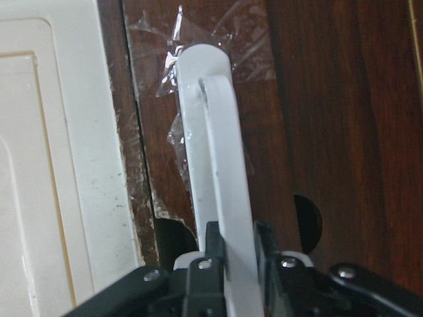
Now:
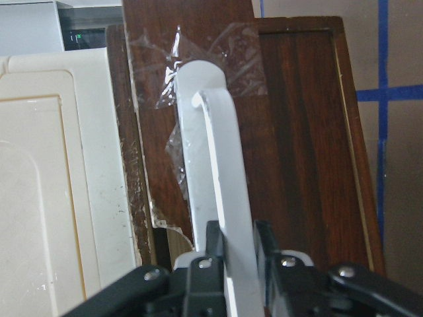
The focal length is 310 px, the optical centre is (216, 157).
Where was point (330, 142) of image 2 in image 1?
[398, 113]
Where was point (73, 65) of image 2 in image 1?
[52, 11]
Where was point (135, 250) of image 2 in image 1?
[139, 257]
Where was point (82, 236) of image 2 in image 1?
[70, 238]
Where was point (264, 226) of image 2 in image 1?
on the gripper
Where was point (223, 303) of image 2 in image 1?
on the gripper
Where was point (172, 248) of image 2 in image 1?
hidden
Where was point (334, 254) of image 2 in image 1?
[399, 261]
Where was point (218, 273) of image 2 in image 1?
on the gripper
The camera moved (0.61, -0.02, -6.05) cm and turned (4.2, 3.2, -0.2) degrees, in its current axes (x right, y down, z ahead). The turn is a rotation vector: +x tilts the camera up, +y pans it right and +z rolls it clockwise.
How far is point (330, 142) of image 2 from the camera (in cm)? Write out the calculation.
Match in image 1: (398, 113)
Lens distortion: small
Without the rotation = (398, 113) rotated by (-4.2, -3.2, 0.2) degrees = (374, 138)
Disparity in x = 374 − 330 = 44 px
Pixels from centre = 374 − 216 = 158 px
Depth = (focal length × move right − pixels from centre × move ahead) ÷ disparity = (310 × 0.61 − 158 × (-6.05)) ÷ 44 = (189.1 − (-955.9)) ÷ 44 = 1145 ÷ 44 = 26.0 cm
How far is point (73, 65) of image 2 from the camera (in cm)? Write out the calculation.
Match in image 1: (52, 11)
Lens distortion: small
Without the rotation = (52, 11) rotated by (-4.2, -3.2, 0.2) degrees = (35, 33)
Disparity in x = 35 − 73 = -38 px
Pixels from centre = 35 − 216 = -181 px
Depth = (focal length × move right − pixels from centre × move ahead) ÷ disparity = (310 × 0.61 − (-181) × (-6.05)) ÷ (-38) = (189.1 − 1095.05) ÷ (-38) = -905.95 ÷ (-38) = 23.8 cm
